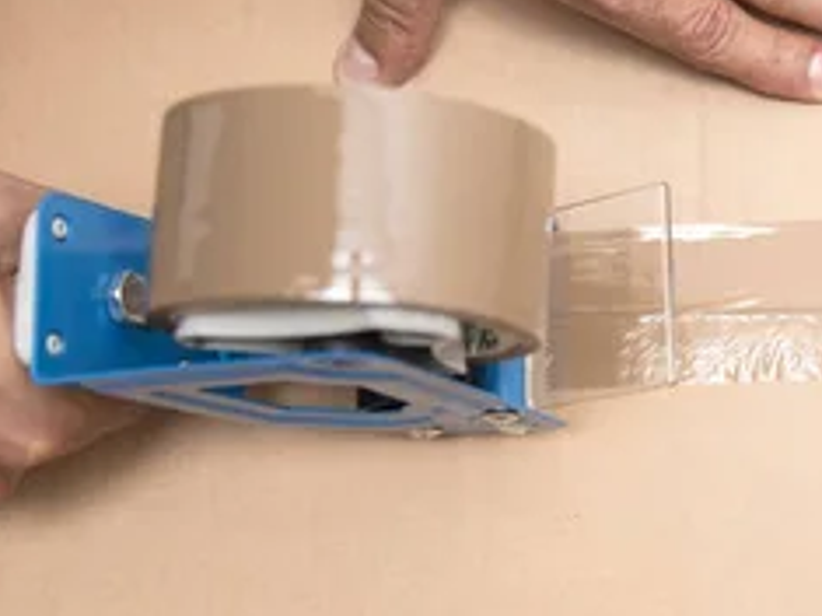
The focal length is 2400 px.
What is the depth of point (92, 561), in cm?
72.6
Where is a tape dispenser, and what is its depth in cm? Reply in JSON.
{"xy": [344, 271], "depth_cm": 59.0}
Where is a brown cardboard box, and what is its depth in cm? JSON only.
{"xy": [648, 505], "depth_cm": 71.2}
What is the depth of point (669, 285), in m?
0.73
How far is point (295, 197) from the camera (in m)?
0.59
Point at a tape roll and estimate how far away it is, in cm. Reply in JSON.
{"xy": [355, 215], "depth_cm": 59.3}
